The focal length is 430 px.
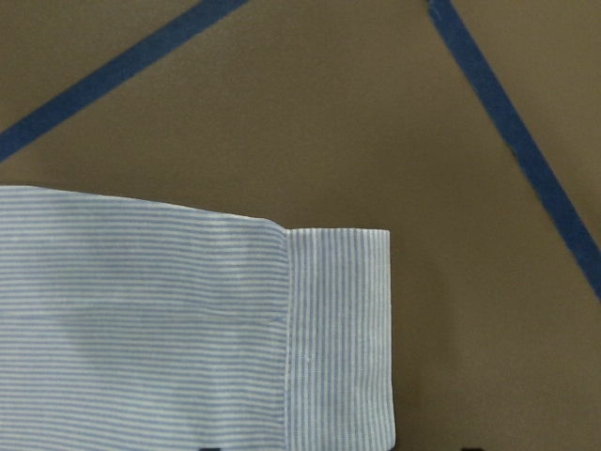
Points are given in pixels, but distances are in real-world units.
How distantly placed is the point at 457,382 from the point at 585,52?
14.0cm

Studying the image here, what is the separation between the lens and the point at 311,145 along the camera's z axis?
0.569 feet

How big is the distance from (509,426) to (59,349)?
183 millimetres

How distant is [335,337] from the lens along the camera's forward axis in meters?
0.164

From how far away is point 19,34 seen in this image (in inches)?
6.90

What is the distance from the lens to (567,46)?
0.553ft

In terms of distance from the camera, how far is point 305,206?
175 millimetres

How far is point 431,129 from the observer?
0.172m

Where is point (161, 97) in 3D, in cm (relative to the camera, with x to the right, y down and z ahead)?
(-5.6, -5.1, 17.5)

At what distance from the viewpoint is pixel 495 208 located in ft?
0.564

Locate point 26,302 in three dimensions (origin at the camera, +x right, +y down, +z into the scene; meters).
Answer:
(-0.109, 0.031, 0.172)

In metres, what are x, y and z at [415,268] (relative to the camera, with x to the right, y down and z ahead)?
(0.046, 0.018, 0.174)

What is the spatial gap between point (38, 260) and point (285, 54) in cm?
12.8

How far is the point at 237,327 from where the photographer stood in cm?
16.8

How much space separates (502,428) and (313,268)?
102 mm

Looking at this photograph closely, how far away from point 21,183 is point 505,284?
0.658ft

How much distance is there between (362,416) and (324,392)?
0.017 m

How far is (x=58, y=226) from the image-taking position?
0.560 ft
